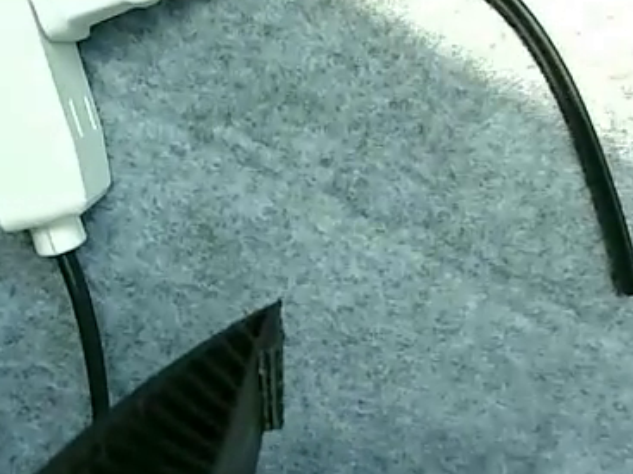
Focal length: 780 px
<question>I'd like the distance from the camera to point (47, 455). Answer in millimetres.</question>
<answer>192 millimetres</answer>
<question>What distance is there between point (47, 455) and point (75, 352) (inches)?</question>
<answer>1.1 inches</answer>
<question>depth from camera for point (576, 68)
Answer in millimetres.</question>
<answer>160 millimetres</answer>
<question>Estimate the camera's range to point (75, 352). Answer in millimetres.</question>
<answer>184 millimetres</answer>
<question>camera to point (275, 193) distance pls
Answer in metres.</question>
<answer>0.171 metres</answer>
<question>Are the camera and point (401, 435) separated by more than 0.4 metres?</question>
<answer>no</answer>
